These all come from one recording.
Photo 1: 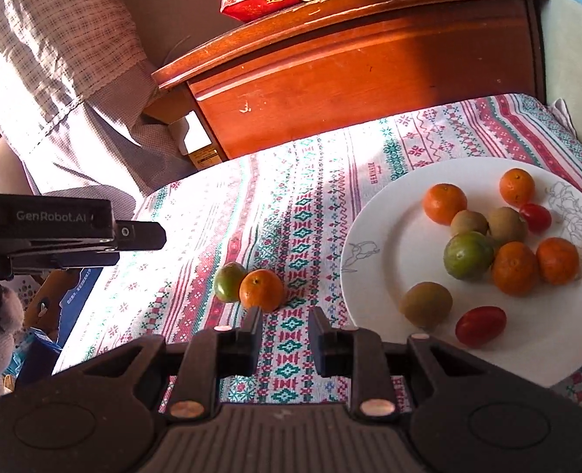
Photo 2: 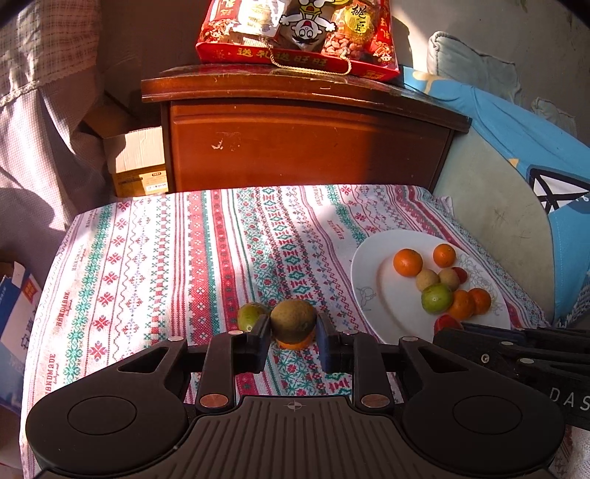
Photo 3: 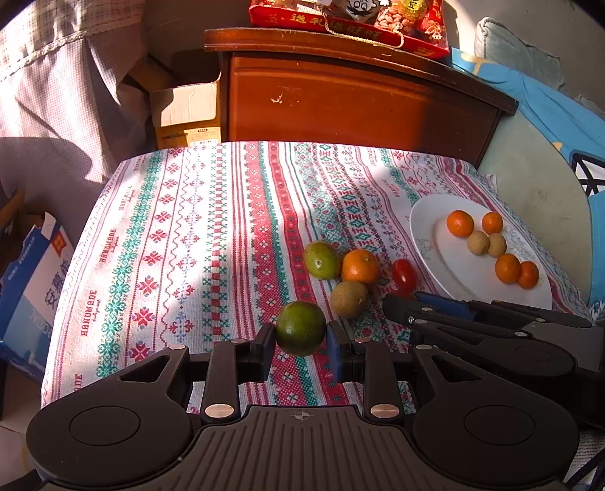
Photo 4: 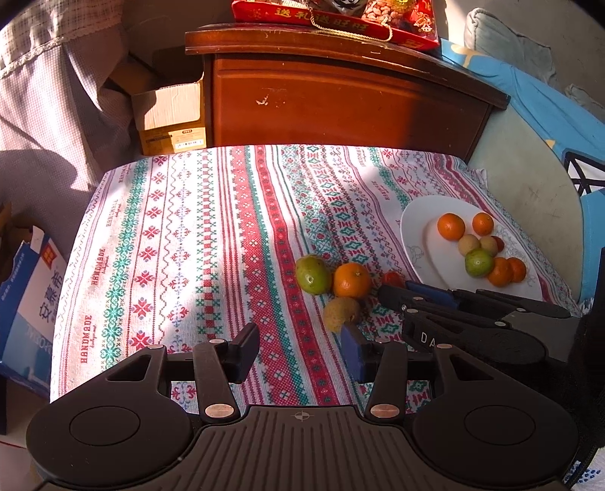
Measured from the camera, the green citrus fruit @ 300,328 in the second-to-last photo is fourteen centimetres away.
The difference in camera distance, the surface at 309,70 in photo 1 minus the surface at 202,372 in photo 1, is twenty-seven centimetres.
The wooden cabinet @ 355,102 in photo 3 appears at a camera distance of thirty-four centimetres.
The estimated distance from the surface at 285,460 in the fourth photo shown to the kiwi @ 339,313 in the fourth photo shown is sixteen centimetres.
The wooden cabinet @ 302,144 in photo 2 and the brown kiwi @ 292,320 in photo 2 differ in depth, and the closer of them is the brown kiwi.
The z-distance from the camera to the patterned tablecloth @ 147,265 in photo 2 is twenty-six centimetres.
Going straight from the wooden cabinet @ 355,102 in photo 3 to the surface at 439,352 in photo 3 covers thirty-six centimetres.
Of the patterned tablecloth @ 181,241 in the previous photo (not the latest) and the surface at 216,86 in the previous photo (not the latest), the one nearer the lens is the patterned tablecloth @ 181,241 in the previous photo (not the latest).
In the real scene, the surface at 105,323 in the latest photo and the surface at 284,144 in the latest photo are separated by thirty-one centimetres, point to point.
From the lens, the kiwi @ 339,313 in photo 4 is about twenty centimetres away.
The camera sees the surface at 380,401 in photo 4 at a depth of six centimetres.
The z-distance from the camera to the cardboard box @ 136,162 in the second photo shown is forty-one centimetres.
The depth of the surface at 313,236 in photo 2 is thirty-two centimetres.
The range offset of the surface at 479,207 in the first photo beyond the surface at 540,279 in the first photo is six centimetres.
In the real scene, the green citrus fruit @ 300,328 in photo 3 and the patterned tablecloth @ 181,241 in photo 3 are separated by fifteen centimetres, point to point.
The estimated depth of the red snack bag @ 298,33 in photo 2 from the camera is thirty-eight centimetres.
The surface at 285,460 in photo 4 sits four centimetres from the camera.
